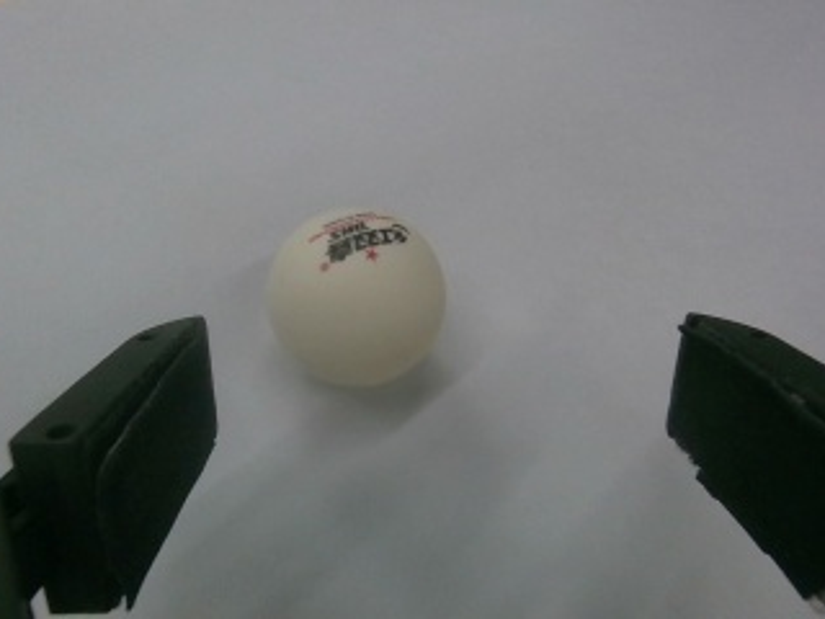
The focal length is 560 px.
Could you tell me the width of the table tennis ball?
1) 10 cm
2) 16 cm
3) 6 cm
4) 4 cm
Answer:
4)
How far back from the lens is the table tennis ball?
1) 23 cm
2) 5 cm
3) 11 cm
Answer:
3)
